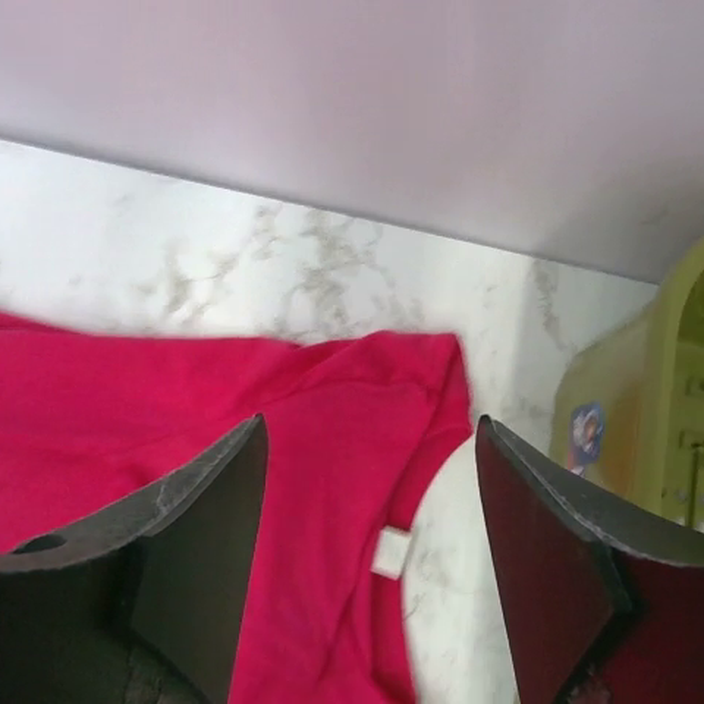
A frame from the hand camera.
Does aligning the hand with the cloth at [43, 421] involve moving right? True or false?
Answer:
False.
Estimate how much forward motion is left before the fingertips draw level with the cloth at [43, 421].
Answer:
12.3 cm.
